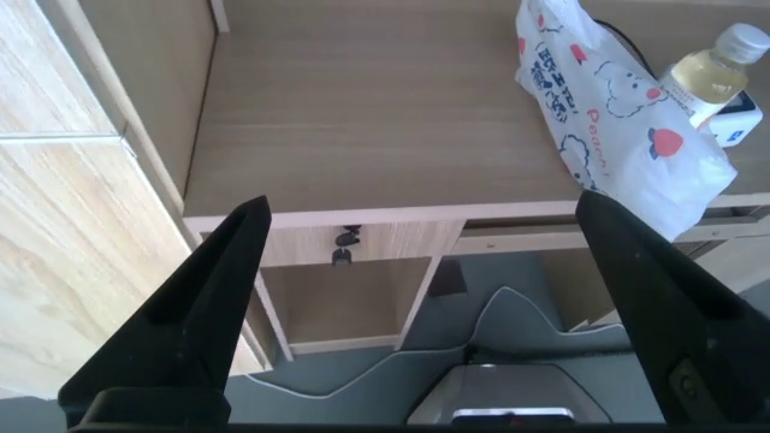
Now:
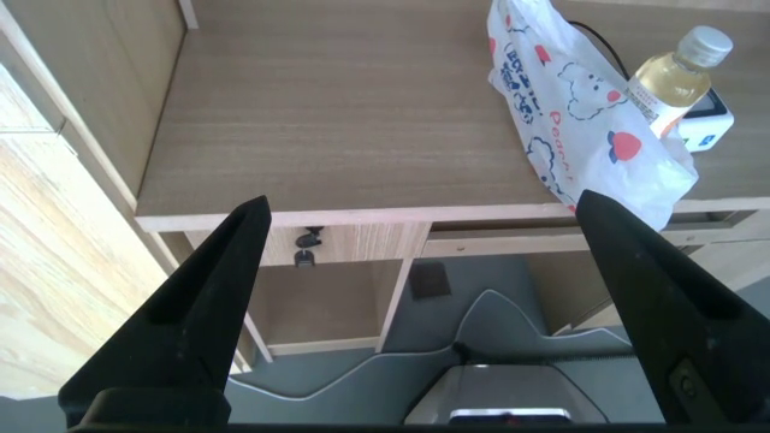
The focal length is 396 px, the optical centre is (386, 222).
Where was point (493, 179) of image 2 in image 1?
[527, 177]
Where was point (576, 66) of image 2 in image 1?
[614, 65]
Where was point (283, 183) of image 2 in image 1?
[320, 183]
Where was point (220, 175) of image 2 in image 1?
[262, 175]
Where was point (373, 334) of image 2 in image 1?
[393, 333]
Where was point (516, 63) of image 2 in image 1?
[548, 62]
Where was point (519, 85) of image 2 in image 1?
[551, 84]
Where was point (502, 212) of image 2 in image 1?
[537, 209]
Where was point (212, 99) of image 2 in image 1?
[248, 101]
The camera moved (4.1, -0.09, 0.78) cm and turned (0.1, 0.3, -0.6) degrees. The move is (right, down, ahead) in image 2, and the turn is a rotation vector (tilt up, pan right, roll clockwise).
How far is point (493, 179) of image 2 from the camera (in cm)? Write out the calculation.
Same point in image 1: (527, 177)
Lens distortion: small
Without the rotation = (527, 177) rotated by (-0.1, -0.3, 0.6) degrees = (525, 179)
Disparity in x = 525 - 493 = 32 px
Pixels from centre = 525 - 386 = 139 px
Depth = (focal length * move right - pixels from centre * move ahead) / disparity = (396 * 4.1 - 139 * 0.78) / 32 = (1623.6 - 108.42) / 32 = 1515.18 / 32 = 47.3 cm
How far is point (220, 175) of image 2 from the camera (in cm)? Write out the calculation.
Same point in image 1: (262, 175)
Lens distortion: small
Without the rotation = (262, 175) rotated by (-0.1, -0.3, 0.6) degrees = (260, 174)
Disparity in x = 260 - 220 = 40 px
Pixels from centre = 260 - 386 = -126 px
Depth = (focal length * move right - pixels from centre * move ahead) / disparity = (396 * 4.1 - (-126) * 0.78) / 40 = (1623.6 - (-98.28)) / 40 = 1721.88 / 40 = 43.0 cm
